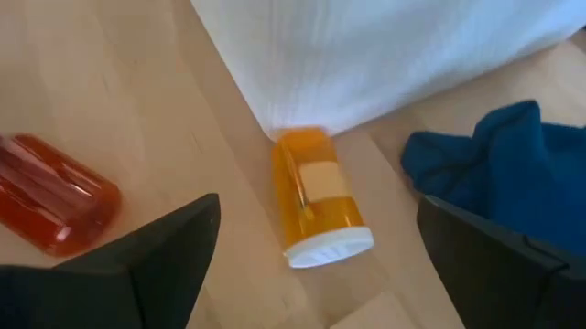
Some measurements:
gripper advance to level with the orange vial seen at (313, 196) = 3.5cm
